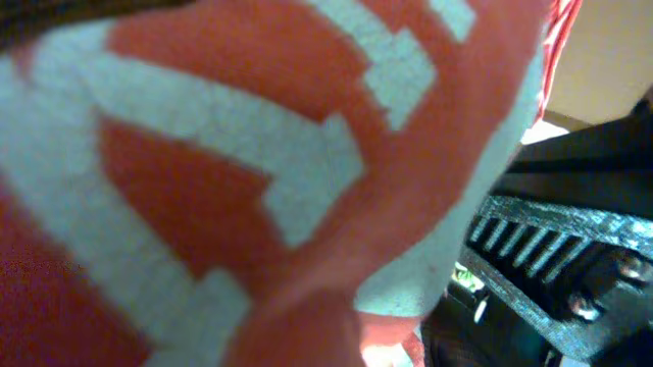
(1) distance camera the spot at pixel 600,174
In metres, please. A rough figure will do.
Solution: About 0.08 m
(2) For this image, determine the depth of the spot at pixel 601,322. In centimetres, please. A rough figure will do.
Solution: About 9 cm
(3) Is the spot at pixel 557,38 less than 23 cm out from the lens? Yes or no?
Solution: No
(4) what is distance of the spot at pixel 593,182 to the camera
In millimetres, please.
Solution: About 83 mm
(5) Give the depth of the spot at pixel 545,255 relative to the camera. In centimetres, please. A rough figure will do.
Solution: About 10 cm
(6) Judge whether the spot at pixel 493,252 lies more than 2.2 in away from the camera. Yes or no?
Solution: Yes
